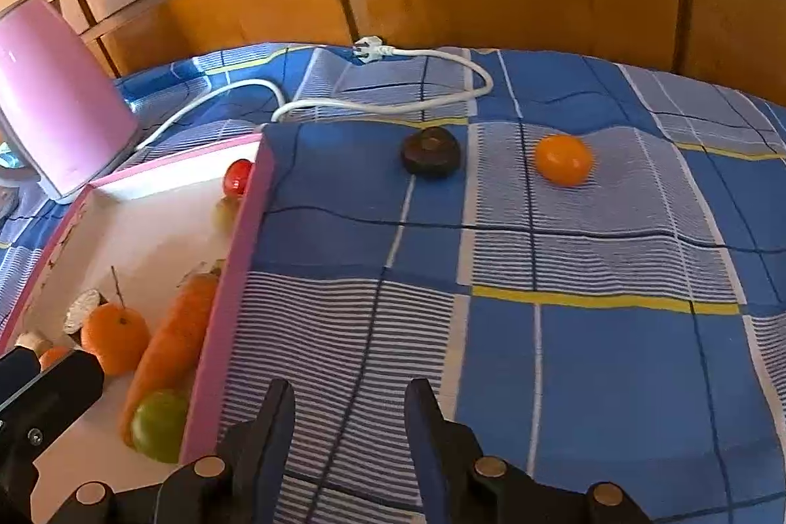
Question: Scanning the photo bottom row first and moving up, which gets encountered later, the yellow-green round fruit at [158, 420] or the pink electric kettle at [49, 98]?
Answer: The pink electric kettle

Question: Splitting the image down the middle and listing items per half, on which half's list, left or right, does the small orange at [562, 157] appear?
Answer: Right

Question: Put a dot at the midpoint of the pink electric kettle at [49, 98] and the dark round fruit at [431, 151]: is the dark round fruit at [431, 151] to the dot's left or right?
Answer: Right

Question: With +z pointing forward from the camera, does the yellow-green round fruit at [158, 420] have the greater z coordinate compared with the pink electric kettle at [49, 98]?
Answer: No

